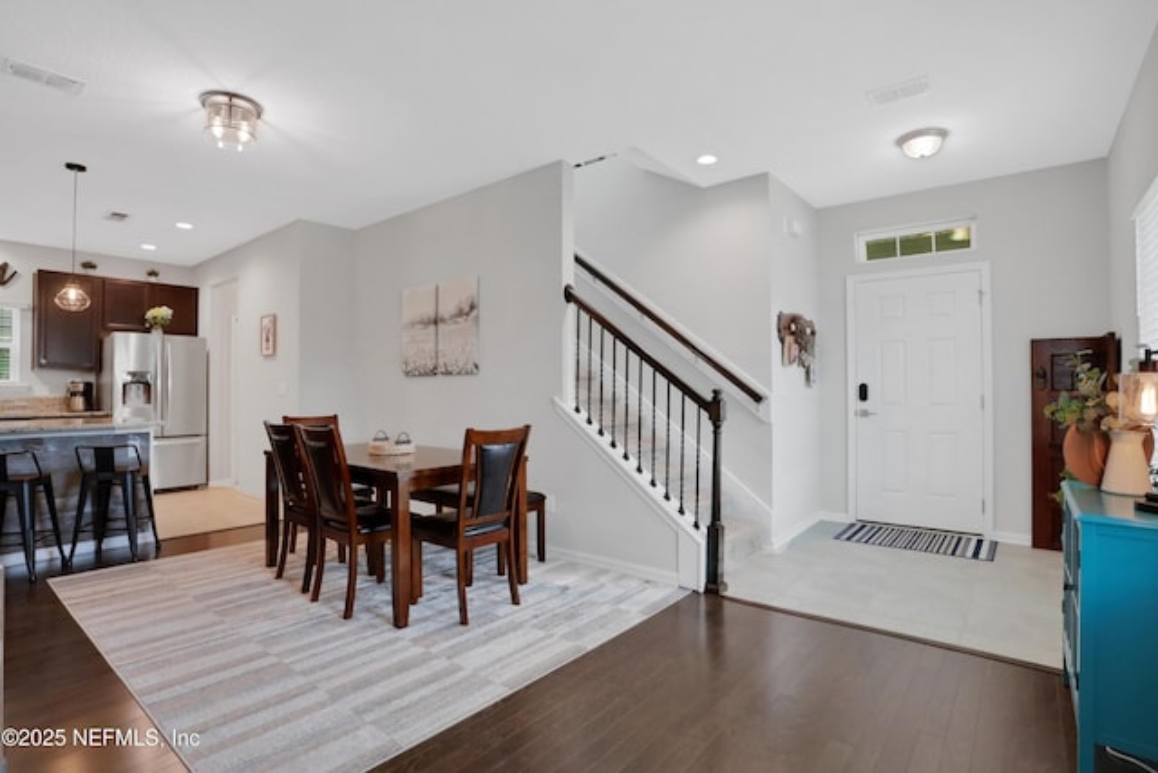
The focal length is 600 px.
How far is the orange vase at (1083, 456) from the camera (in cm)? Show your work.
Endpoints: (1097, 429), (1085, 484)
Real size ≈ 20.6 cm
Size in the image = √((1097 − 1085)² + (484 − 429)²) = 56 px
Depth = focal length × real size / size in the image = 600 × 20.6 / 56 = 220.7 cm
